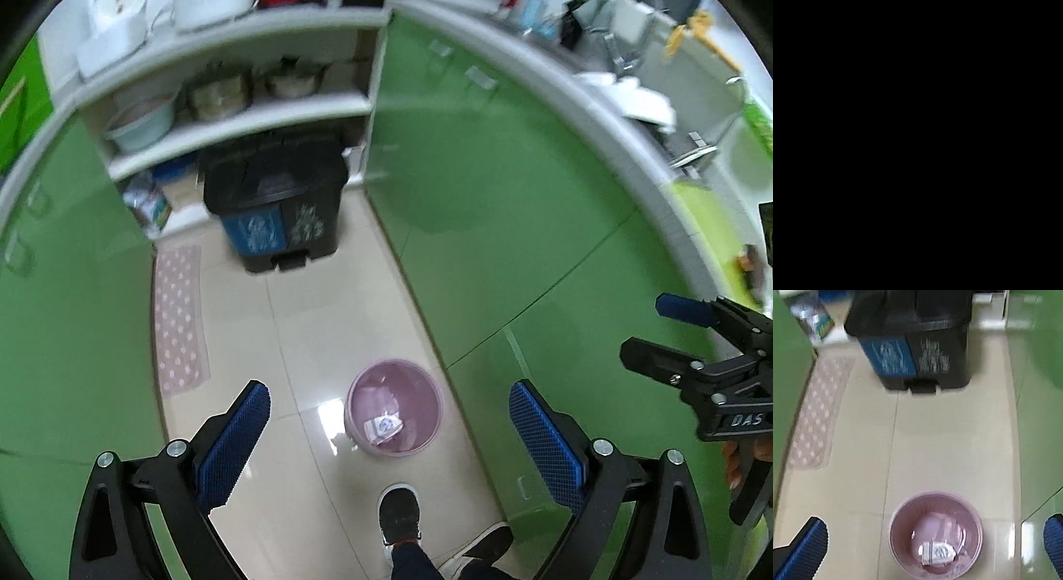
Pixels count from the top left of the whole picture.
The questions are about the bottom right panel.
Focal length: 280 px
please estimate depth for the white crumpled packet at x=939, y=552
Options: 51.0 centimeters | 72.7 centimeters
72.7 centimeters
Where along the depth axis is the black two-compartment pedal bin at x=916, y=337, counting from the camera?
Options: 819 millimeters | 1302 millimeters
819 millimeters
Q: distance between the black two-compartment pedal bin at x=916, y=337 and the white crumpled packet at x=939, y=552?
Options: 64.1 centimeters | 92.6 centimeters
64.1 centimeters
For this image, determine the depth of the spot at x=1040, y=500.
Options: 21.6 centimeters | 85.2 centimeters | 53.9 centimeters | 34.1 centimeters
53.9 centimeters
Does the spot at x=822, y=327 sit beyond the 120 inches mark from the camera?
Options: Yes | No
No
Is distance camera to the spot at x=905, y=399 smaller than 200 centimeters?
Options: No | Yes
Yes
